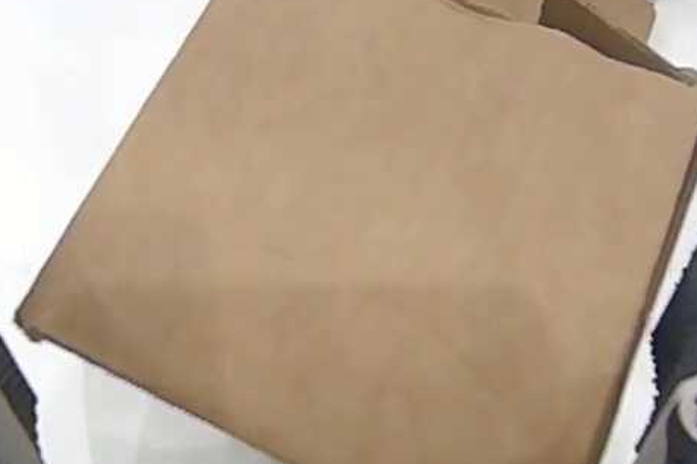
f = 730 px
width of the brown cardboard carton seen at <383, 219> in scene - 8.1 centimeters.
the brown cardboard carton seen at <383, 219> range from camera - 10.6 centimeters.
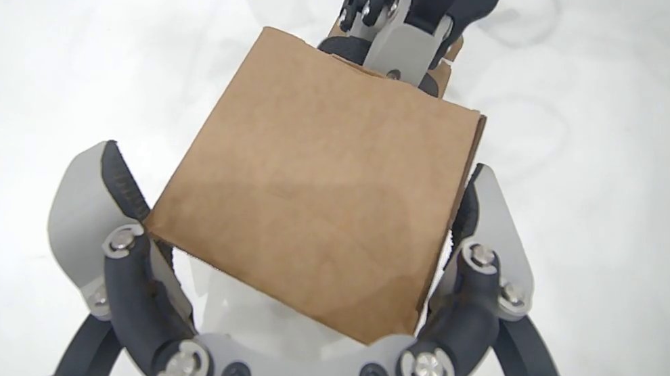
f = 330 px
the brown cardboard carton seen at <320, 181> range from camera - 9.8 centimeters.
